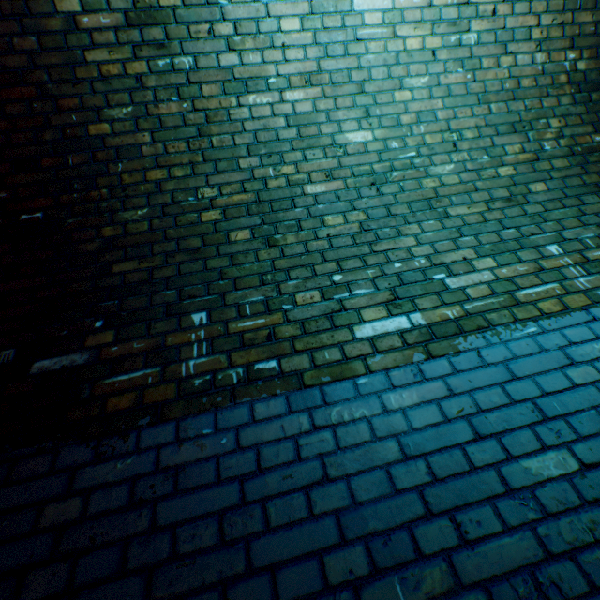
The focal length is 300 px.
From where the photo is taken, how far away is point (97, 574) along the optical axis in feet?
3.14

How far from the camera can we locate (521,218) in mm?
2045

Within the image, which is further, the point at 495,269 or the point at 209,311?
the point at 495,269

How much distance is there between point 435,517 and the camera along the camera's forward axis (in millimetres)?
1031

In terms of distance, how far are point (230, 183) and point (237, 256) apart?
58cm

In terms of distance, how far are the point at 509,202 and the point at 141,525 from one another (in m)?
2.74

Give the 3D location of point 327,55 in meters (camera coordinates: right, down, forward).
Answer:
(0.20, -1.79, 2.20)

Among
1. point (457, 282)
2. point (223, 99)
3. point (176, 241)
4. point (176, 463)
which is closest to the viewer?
point (176, 463)

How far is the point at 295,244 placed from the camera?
1896 millimetres

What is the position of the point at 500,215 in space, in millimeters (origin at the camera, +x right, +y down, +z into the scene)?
(1373, -582, 2059)

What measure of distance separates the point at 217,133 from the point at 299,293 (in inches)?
52.7

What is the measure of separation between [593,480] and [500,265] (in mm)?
1127

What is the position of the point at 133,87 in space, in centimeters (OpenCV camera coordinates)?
(-113, -144, 203)

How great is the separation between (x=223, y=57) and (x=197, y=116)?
454 millimetres

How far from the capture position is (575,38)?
2484 mm

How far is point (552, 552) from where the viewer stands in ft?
3.16

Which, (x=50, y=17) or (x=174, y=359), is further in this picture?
(x=50, y=17)

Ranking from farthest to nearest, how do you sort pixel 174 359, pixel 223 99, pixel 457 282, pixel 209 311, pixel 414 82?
pixel 414 82, pixel 223 99, pixel 457 282, pixel 209 311, pixel 174 359

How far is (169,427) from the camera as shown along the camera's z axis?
1248mm

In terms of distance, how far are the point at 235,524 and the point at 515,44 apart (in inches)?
146

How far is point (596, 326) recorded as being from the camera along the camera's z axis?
1522 millimetres

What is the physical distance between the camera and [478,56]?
7.79 feet

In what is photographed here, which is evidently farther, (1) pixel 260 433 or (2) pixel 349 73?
(2) pixel 349 73
